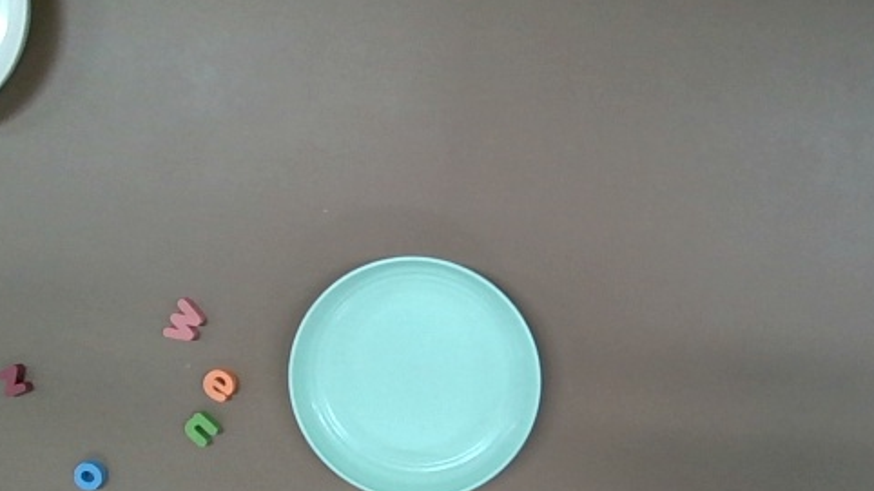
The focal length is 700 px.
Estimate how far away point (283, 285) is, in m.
0.57
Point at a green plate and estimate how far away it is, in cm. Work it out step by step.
Pixel: (417, 379)
Endpoints: (289, 379), (541, 379)
Span in the image = 541 − 289 = 252 px
Physical span ≈ 19.9 cm
Depth = focal length × physical span / span in the image = 700 × 19.9 / 252 = 55.3 cm
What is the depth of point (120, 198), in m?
0.57
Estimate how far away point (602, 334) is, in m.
0.56
